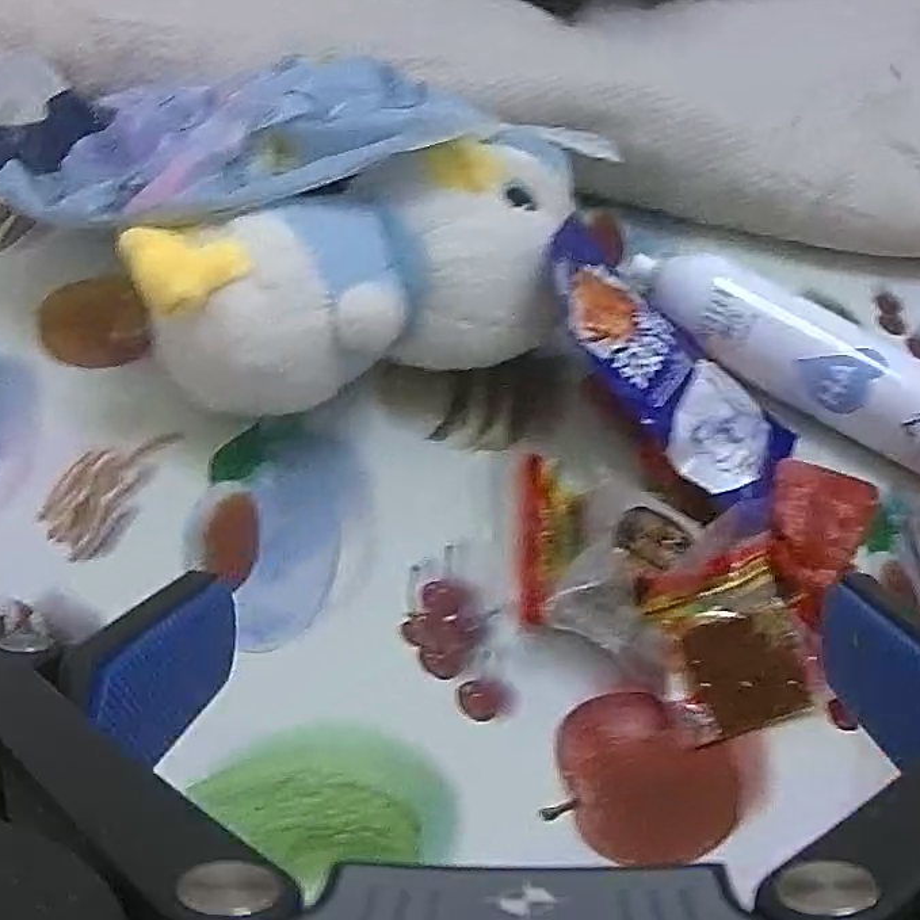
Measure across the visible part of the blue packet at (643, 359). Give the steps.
Real size ~ 15.5 cm
Endpoints: (551, 266), (771, 488)
Size in pixels = sqrt((771 - 551)**2 + (488 - 266)**2) = 313 px
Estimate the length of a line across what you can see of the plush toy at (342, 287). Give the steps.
Real size ~ 19.7 cm
Endpoints: (155, 338), (556, 229)
Size in pixels = sqrt((556 - 155)**2 + (338 - 229)**2) = 416 px
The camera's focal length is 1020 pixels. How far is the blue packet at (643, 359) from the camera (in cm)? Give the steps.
Distance = focal length * real size / size in pixels = 1020 * 15.5 / 313 = 50.5 cm
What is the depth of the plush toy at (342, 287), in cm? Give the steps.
Distance = focal length * real size / size in pixels = 1020 * 19.7 / 416 = 48.3 cm
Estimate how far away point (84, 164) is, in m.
0.47
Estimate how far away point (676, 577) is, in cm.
43.0
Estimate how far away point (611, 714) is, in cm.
41.9
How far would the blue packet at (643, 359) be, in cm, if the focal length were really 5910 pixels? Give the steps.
Distance = focal length * real size / size in pixels = 5910 * 15.5 / 313 = 292.7 cm
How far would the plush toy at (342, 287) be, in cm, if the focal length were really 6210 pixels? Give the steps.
Distance = focal length * real size / size in pixels = 6210 * 19.7 / 416 = 294.1 cm
